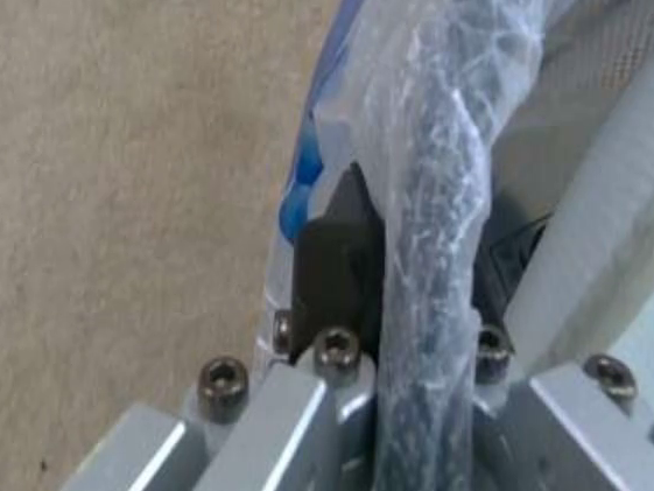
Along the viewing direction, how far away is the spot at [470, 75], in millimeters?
around 98 millimeters

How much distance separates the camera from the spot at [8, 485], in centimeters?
around 34.3 centimeters

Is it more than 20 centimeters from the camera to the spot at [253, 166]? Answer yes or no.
yes

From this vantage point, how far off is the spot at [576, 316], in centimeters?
around 15.0 centimeters

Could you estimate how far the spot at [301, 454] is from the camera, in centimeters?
around 8.5 centimeters

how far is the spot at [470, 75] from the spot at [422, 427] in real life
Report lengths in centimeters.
around 4.7 centimeters

